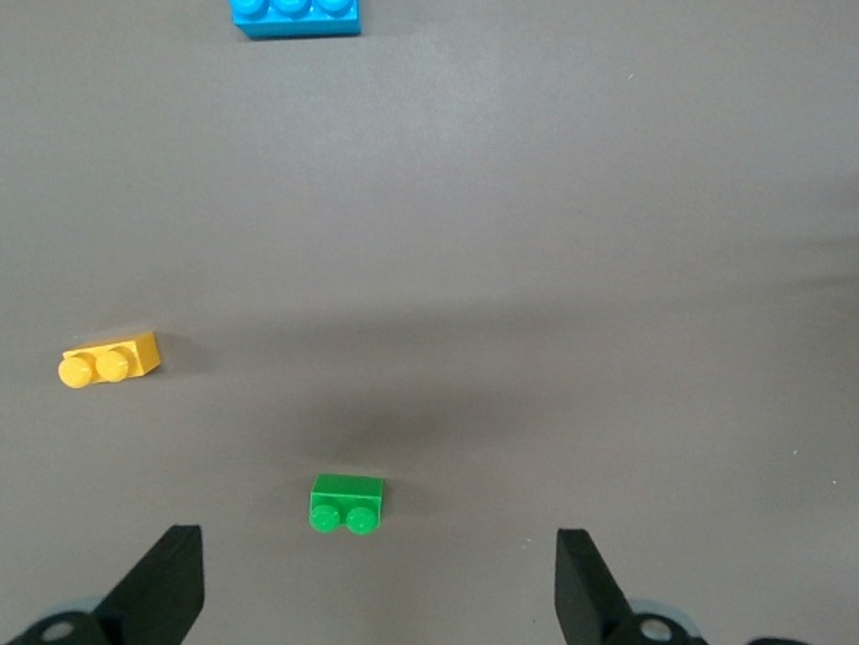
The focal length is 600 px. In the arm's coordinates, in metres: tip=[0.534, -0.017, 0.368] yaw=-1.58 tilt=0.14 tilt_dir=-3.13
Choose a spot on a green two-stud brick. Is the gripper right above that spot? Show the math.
Green two-stud brick: pixel (346, 501)
Going straight down, the gripper lands at: (407, 289)
Gap right in the image ≈ -0.057 m
Gap up in the image ≈ -0.181 m
Image right, in the arm's axes = (cos(yaw), sin(yaw)) = (cos(-1.58), sin(-1.58)) = (-0.009, -1.000)
Image up, in the arm's axes = (-sin(yaw), cos(yaw)) = (1.000, -0.009)
Move = gap right × image right + gap up × image up = -0.057 × (-0.009, -1.000) + (-0.181) × (1.000, -0.009) = (-0.180, 0.059) m
Target = tip + move = (0.534, -0.017) + (-0.180, 0.059) = (0.354, 0.042) m
Distance to move = √((-0.180)² + 0.059²) = 0.189 m
Lined up (within 0.02 m)? 0.189 ≥ 0.02, so no
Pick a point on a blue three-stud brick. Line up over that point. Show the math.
Blue three-stud brick: pixel (294, 6)
Going straight down, the gripper lands at: (407, 289)
Gap right in the image ≈ -0.077 m
Gap up in the image ≈ 0.221 m
Image right, in the arm's axes = (cos(yaw), sin(yaw)) = (cos(-1.58), sin(-1.58)) = (-0.009, -1.000)
Image up, in the arm's axes = (-sin(yaw), cos(yaw)) = (1.000, -0.009)
Move = gap right × image right + gap up × image up = -0.077 × (-0.009, -1.000) + 0.221 × (1.000, -0.009) = (0.222, 0.075) m
Target = tip + move = (0.534, -0.017) + (0.222, 0.075) = (0.756, 0.058) m
Distance to move = √(0.222² + 0.075²) = 0.234 m
Lined up before the move (within 0.02 m)? 0.234 ≥ 0.02, so no
